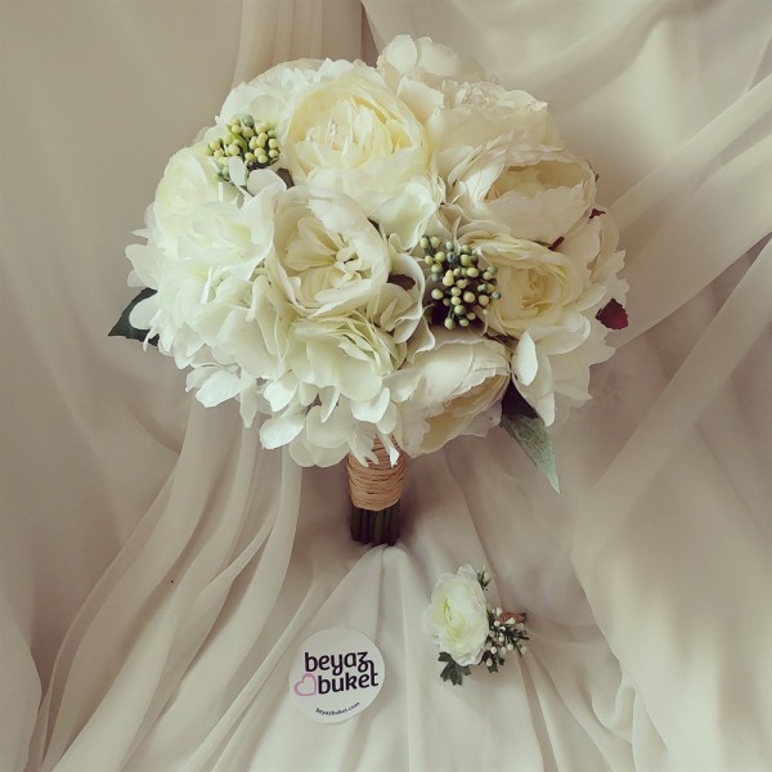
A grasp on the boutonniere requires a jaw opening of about 5.4 centimeters.
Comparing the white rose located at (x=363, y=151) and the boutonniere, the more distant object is the boutonniere.
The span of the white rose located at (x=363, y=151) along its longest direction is 8.1 centimeters.
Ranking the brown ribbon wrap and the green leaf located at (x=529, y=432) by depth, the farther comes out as the brown ribbon wrap.
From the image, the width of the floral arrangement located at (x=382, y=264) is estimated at 23.1 centimeters.
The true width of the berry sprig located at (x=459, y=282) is 4.4 centimeters.
